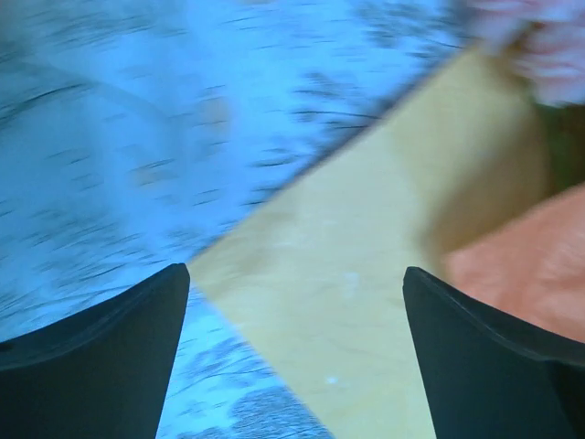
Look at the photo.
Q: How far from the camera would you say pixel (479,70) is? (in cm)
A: Approx. 22.9 cm.
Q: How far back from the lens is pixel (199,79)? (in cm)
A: Approx. 17.0 cm.
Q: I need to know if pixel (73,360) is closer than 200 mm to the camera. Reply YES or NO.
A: YES.
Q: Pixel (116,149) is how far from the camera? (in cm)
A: Approx. 16.3 cm.
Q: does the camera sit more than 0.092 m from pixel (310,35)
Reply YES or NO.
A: YES.
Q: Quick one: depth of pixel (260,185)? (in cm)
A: Approx. 19.3 cm.
